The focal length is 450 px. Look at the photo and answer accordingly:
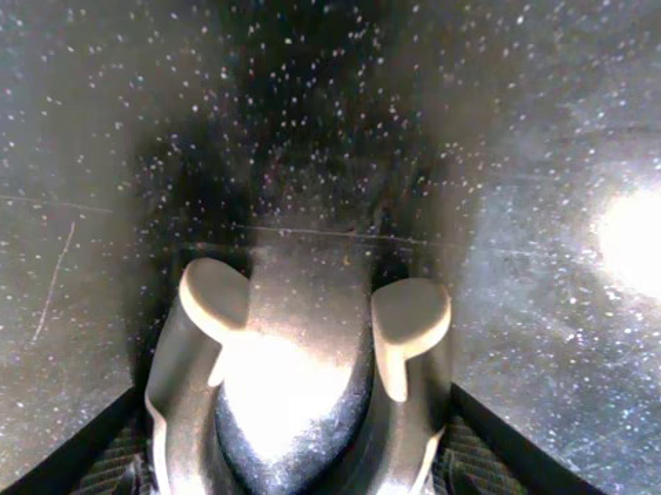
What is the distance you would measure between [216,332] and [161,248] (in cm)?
1.8

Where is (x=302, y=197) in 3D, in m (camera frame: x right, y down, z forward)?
(-0.005, -0.008, 0.071)

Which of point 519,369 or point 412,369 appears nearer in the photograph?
point 412,369

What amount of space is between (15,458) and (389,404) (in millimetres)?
86

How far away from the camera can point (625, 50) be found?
65 mm

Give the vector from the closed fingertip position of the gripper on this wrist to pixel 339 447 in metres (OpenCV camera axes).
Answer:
(0.013, 0.010, 0.007)

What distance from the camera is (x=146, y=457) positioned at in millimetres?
78

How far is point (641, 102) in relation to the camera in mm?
69

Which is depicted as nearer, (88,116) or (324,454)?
(88,116)

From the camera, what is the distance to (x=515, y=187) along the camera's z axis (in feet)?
0.24

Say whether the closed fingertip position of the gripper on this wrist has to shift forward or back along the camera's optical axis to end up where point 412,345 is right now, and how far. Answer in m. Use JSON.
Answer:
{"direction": "back", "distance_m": 0.024}

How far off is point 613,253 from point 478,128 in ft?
0.12

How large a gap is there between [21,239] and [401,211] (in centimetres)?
6.3

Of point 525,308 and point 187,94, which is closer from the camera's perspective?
point 187,94

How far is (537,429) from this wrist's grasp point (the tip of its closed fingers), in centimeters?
5.8

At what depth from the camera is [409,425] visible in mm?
80

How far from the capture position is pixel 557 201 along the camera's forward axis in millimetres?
76

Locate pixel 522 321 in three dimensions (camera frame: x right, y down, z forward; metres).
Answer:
(0.036, 0.014, 0.089)

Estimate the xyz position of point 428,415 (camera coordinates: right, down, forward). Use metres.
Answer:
(0.017, 0.029, 0.080)

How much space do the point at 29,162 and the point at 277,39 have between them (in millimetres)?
42

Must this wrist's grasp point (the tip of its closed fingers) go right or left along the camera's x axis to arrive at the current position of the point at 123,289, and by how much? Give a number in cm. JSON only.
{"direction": "left", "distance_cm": 2.6}

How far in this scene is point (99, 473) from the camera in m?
0.06

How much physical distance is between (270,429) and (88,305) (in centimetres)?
4.7

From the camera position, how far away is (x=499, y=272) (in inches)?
3.23

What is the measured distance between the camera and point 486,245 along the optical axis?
78 millimetres
